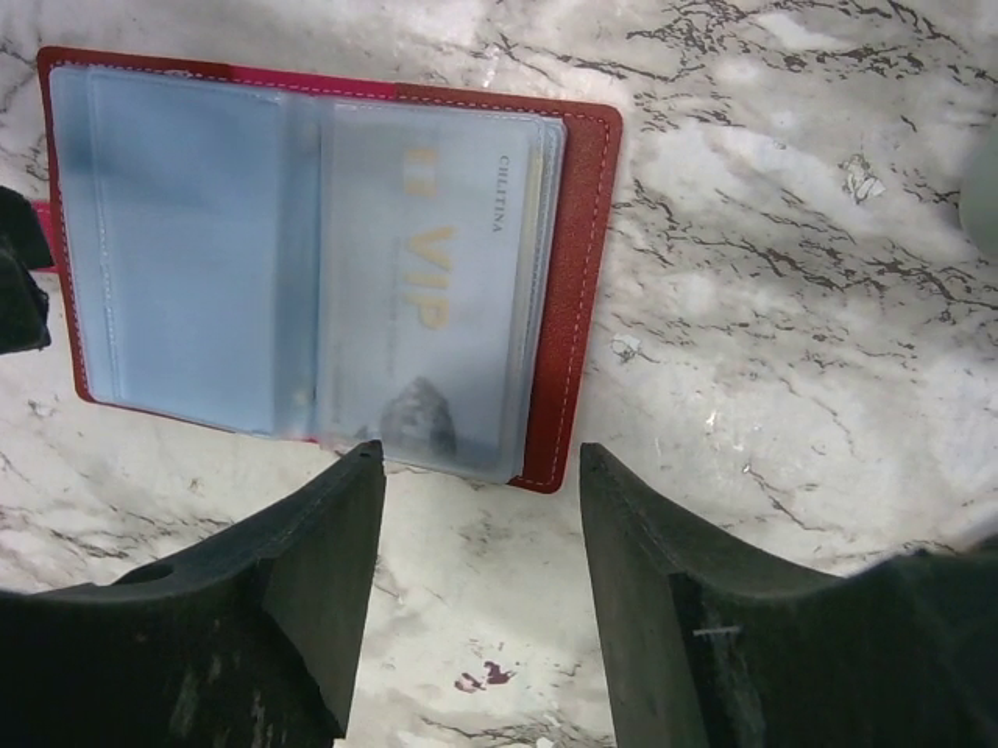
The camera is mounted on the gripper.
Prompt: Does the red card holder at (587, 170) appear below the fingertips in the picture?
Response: no

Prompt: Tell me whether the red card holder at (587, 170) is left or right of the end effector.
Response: right

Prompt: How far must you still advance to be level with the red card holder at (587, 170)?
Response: ~2.3 in

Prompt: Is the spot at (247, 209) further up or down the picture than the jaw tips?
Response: up

